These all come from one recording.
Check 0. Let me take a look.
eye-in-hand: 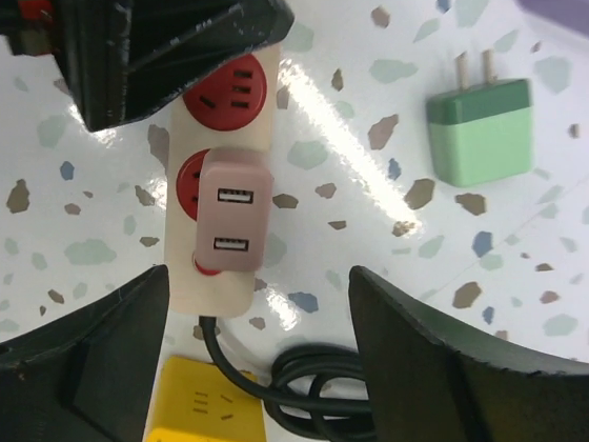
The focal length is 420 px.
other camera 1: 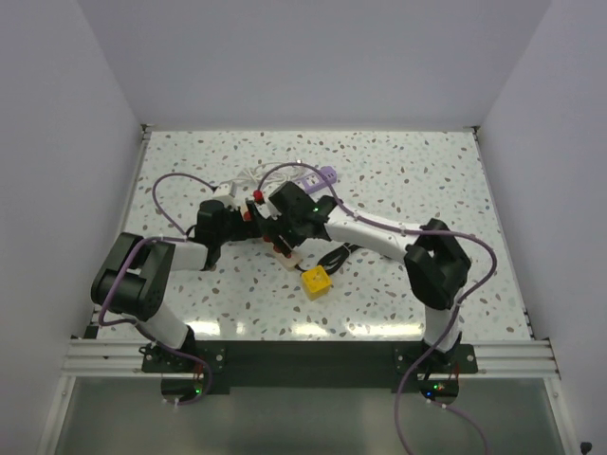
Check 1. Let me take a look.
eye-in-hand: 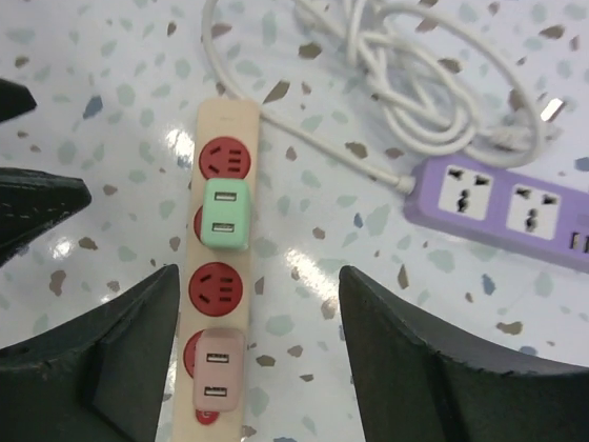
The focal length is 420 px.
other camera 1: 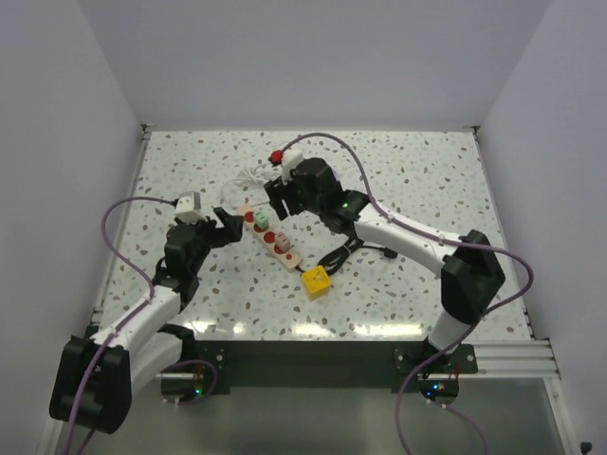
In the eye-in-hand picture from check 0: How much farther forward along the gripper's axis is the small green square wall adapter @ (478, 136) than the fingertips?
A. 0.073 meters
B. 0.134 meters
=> A
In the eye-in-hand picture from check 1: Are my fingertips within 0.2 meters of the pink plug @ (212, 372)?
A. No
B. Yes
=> B
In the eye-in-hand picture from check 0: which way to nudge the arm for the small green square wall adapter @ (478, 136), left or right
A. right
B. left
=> A
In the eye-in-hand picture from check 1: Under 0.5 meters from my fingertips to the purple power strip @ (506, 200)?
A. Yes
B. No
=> A
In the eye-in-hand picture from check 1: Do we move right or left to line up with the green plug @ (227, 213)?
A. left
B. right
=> A
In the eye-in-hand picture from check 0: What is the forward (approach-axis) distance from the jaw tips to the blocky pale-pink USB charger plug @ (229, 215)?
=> 0.015 meters
